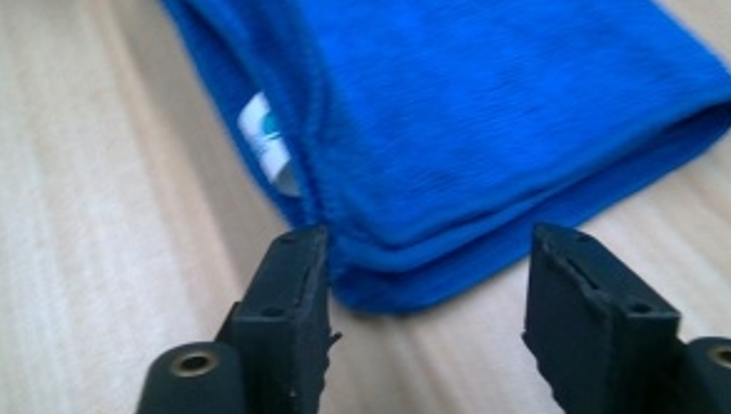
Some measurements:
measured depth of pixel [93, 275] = 13.9 cm
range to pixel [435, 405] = 12.5 cm
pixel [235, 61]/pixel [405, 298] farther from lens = pixel [235, 61]
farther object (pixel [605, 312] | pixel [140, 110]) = pixel [140, 110]
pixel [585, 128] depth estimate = 15.1 cm
